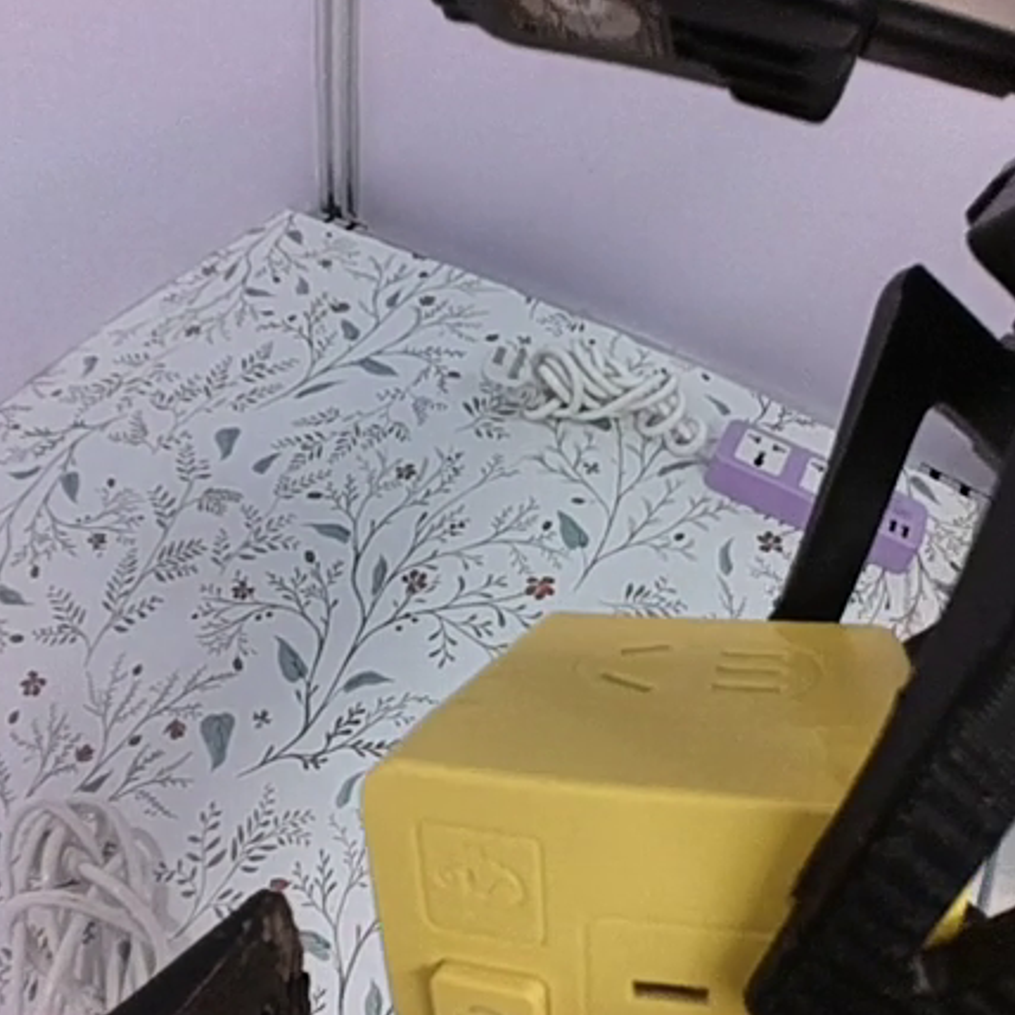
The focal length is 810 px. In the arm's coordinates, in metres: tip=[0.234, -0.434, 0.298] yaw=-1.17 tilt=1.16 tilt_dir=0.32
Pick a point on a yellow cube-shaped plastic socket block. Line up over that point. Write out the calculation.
Yellow cube-shaped plastic socket block: at (598, 821)
Going straight down, the gripper lands at: (606, 949)
Offset right in the image ≈ -0.007 m
Offset up in the image ≈ 0.004 m
Image right, in the arm's axes = (cos(yaw), sin(yaw)) = (cos(-1.17), sin(-1.17)) = (0.390, -0.921)
Image up, in the arm's axes = (-sin(yaw), cos(yaw)) = (0.921, 0.390)
Move = offset right * image right + offset up * image up = -0.007 * (0.390, -0.921) + 0.004 * (0.921, 0.390) = (0.001, 0.008) m
Goal = tip + move = (0.234, -0.434) + (0.001, 0.008) = (0.235, -0.426) m
Distance to move = sqrt(0.001^2 + 0.008^2) = 0.008 m
Already lined up (within 0.02 m)? 0.008 < 0.02, so yes
